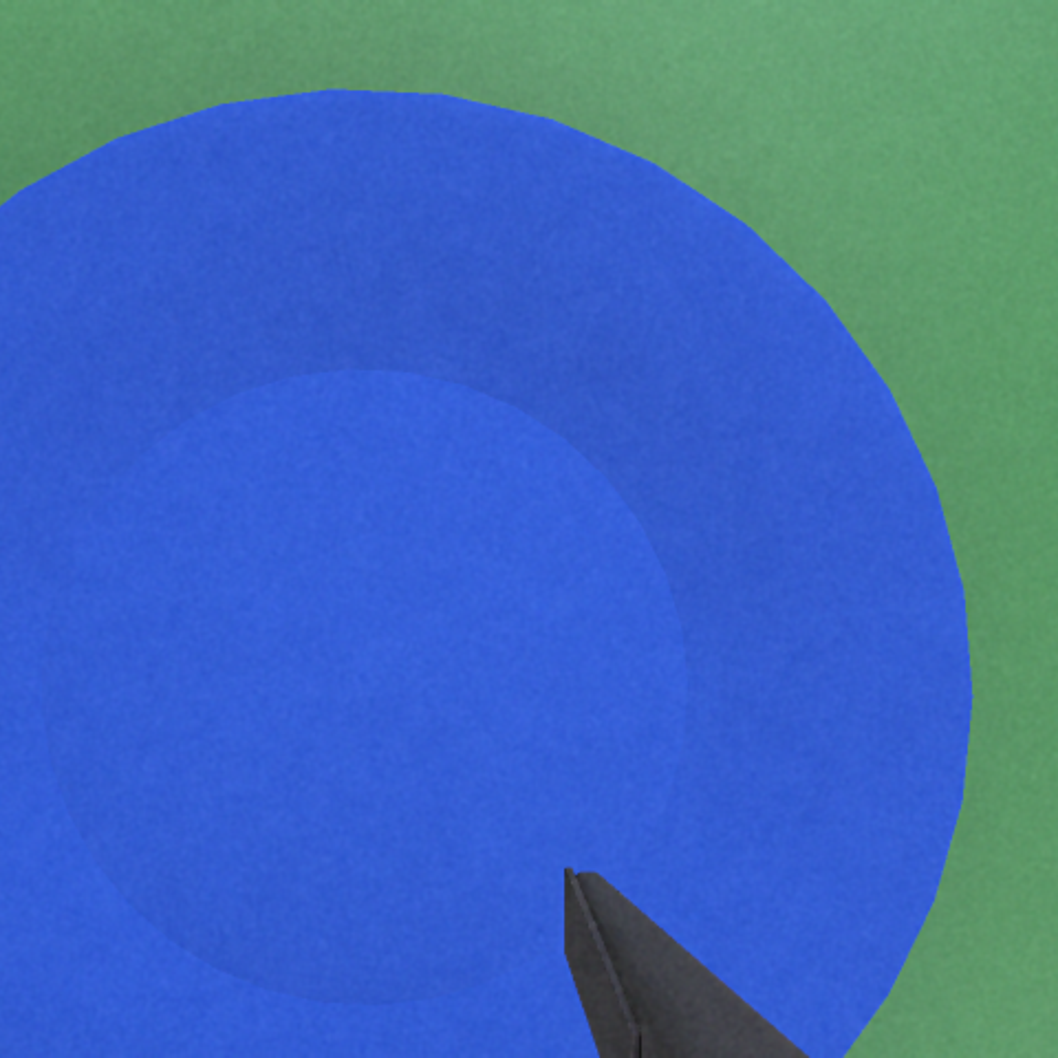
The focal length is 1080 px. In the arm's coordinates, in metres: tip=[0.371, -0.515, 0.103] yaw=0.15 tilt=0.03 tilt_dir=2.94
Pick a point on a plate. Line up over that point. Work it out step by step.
Plate: pixel (362, 602)
Going straight down, the gripper lands at: (331, 678)
Gap right in the picture ≈ 0.007 m
Gap up in the picture ≈ 0.015 m
Picture right, in the arm's axes = (cos(yaw), sin(yaw)) = (cos(0.15), sin(0.15)) = (0.989, 0.149)
Picture up, in the arm's axes = (-sin(yaw), cos(yaw)) = (-0.149, 0.989)
Move = gap right * picture right + gap up * picture up = 0.007 * (0.989, 0.149) + 0.015 * (-0.149, 0.989) = (0.005, 0.016) m
Goal = tip + move = (0.371, -0.515) + (0.005, 0.016) = (0.376, -0.499) m
Distance to move = sqrt(0.005^2 + 0.016^2) = 0.017 m
Lined up already (within 0.02 m)? 0.017 < 0.02, so yes
